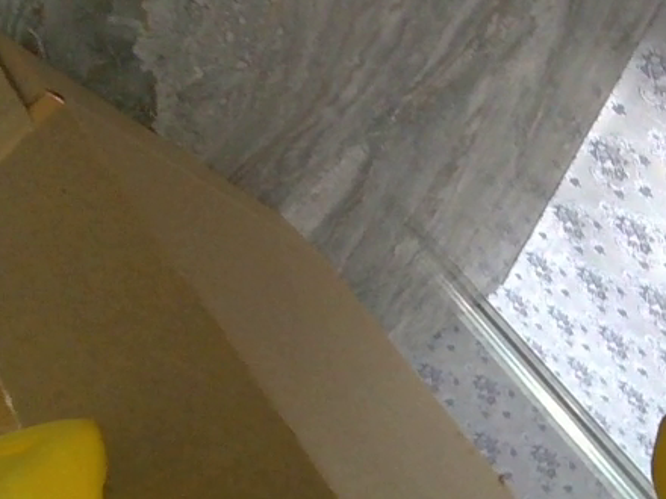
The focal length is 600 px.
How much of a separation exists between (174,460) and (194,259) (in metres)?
0.047

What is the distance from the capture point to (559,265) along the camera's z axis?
74.4cm

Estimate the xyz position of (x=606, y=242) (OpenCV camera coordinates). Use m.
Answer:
(0.305, -0.008, 0.650)

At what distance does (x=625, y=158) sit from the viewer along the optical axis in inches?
22.04

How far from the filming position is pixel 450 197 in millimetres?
485

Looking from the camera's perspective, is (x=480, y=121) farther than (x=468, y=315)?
No

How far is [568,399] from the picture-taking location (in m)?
0.886

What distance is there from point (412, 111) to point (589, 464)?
0.729 metres

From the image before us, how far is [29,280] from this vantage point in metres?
0.129

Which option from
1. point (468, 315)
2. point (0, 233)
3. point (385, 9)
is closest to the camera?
point (0, 233)

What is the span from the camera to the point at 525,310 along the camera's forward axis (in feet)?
2.858

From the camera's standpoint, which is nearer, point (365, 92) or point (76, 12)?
point (76, 12)

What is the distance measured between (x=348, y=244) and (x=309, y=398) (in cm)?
30.3

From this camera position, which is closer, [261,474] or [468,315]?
[261,474]

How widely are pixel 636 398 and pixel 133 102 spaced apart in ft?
2.457

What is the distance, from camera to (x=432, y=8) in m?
0.280

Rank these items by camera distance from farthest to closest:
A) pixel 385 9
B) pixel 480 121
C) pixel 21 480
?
pixel 480 121
pixel 385 9
pixel 21 480

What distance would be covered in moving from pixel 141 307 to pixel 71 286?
17 mm

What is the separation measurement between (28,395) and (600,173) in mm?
595

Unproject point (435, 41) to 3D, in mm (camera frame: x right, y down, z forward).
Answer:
(54, -109, 303)

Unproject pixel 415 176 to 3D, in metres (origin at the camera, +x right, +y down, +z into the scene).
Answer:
(0.058, -0.052, 0.413)

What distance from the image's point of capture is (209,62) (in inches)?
8.88

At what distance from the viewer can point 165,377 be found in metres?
0.116
